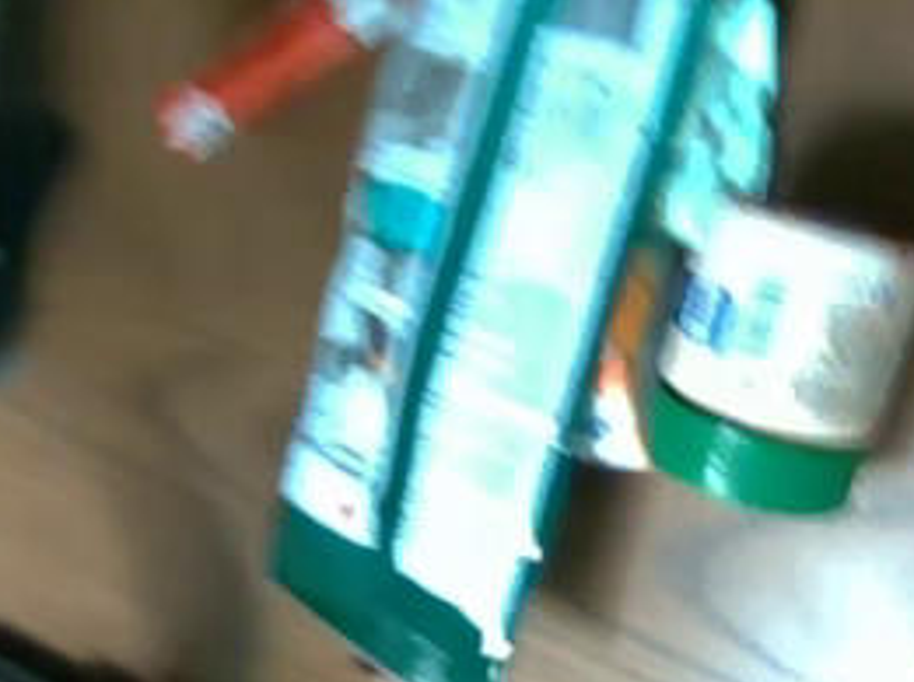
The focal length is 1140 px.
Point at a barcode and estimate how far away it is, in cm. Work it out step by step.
Position in the image: (432, 78)
Opposite edges: (418, 143), (436, 54)
Span in pixels = √((436 - 418)² + (143 - 54)²) = 91 px
Physical span ≈ 3.2 cm
Depth = focal length · physical span / span in pixels = 1140 · 3.2 / 91 = 40.1 cm
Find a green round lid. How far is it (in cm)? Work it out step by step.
Position in the image: (775, 477)
Opposite edges: (650, 426), (845, 494)
Span in pixels = √((845 - 650)² + (494 - 426)²) = 207 px
Physical span ≈ 5.9 cm
Depth = focal length · physical span / span in pixels = 1140 · 5.9 / 207 = 32.5 cm
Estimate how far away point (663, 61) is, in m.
0.34
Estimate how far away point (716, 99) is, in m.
0.36
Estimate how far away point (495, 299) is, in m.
0.38
